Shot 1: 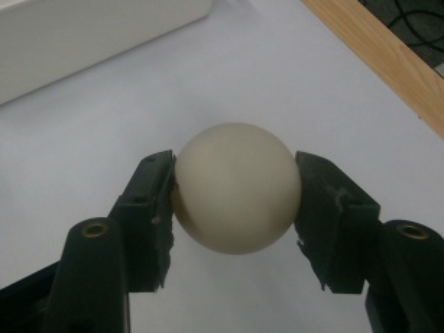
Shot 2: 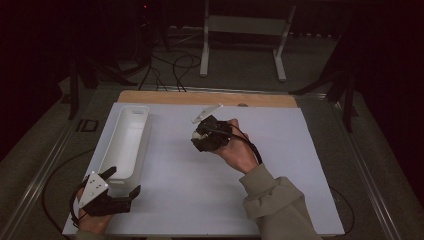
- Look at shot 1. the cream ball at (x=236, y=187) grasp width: 3.6 centimeters.
